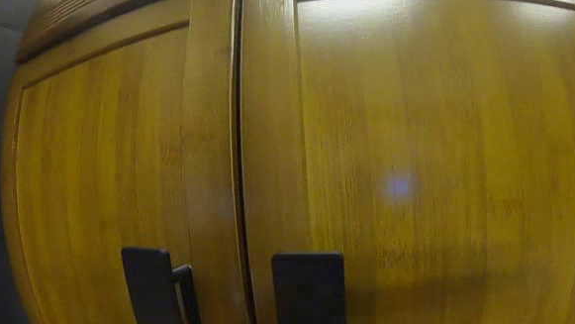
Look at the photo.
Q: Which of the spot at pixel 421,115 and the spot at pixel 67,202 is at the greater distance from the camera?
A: spot at pixel 67,202
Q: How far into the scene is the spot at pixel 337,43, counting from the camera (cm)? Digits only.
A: 15.4
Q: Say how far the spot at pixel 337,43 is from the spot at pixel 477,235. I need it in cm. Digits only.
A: 12.9
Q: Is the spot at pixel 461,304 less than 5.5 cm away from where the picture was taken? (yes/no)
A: No
